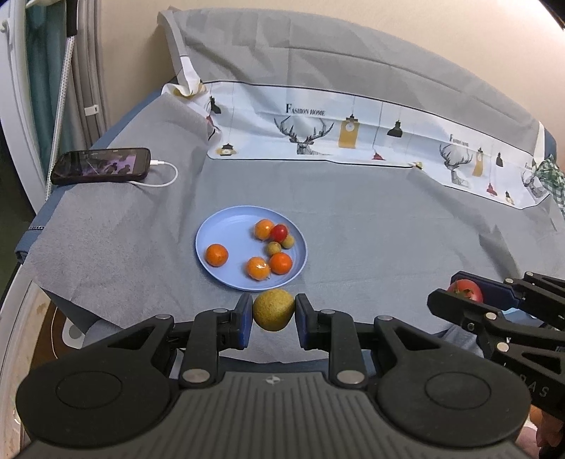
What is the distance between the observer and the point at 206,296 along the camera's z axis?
0.388 meters

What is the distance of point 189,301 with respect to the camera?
0.359 metres

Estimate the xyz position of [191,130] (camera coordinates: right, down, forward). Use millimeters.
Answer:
(-185, -231, 523)

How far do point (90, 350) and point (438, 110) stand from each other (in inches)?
40.38

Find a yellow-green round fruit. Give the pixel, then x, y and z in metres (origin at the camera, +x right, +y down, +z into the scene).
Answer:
(274, 309), at (-0.001, 0.037, 0.130)

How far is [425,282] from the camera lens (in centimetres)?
48.2

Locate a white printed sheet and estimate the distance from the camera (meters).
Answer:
[353,138], 0.797 meters

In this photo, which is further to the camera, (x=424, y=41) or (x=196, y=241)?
(x=424, y=41)

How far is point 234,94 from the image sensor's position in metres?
0.676

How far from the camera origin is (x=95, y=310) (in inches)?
8.77

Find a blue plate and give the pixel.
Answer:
(226, 226)

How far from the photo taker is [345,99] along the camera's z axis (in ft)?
2.342

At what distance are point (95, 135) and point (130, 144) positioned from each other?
0.528 metres

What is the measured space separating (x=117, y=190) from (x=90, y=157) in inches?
3.56

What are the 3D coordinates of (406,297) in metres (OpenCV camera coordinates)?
(0.250, 0.118, 0.452)

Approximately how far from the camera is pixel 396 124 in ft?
2.479

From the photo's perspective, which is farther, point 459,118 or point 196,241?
point 459,118

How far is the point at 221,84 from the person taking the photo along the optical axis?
0.653 meters

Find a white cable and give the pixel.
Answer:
[176,172]

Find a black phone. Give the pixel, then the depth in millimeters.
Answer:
(101, 166), 315 millimeters

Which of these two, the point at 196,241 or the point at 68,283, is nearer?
the point at 68,283

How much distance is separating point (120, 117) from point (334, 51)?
2.854ft
